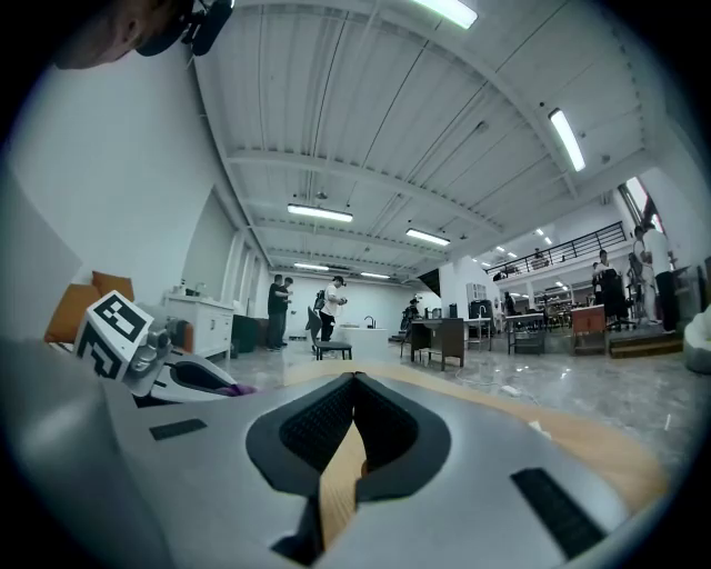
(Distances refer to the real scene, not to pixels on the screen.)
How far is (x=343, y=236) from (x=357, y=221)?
0.538 metres

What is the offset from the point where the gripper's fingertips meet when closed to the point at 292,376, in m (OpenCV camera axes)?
(-0.211, 0.243, 0.421)

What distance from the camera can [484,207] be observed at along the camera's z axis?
8.621ft

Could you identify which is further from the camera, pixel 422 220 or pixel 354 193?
pixel 422 220

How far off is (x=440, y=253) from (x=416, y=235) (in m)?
1.790

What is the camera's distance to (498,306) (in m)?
3.968

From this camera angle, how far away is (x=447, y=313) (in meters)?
4.489

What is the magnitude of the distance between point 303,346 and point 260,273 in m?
2.488

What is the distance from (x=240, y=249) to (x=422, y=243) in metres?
4.558

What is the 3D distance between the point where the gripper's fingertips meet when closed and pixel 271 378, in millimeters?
2015

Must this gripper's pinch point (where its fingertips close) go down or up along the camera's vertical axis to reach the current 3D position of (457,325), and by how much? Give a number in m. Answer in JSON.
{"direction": "down", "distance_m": 0.453}

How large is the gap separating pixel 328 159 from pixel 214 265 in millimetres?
2614

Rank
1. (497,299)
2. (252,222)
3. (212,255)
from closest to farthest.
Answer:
(212,255) → (252,222) → (497,299)

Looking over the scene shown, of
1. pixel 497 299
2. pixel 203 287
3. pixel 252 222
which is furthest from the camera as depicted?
pixel 497 299

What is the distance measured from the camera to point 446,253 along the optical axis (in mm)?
4666

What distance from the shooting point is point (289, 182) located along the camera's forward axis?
7.936 feet

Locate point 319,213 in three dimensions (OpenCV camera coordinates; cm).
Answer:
(-64.3, -136.8, 278.8)

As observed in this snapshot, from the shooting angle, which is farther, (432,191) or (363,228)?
(363,228)

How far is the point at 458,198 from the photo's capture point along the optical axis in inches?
100.29

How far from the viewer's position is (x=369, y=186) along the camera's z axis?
2.513m

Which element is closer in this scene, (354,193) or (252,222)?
(354,193)

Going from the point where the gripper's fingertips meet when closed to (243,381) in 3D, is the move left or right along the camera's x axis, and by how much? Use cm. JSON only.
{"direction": "left", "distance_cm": 112.5}

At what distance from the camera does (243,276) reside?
12.861 ft

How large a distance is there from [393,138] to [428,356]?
146.28 inches

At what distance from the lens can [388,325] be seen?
16.705ft

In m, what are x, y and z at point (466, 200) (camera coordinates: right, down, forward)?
(2.050, -1.680, 2.566)

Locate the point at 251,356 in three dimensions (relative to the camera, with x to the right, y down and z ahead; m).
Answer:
(-1.818, 1.141, 2.556)
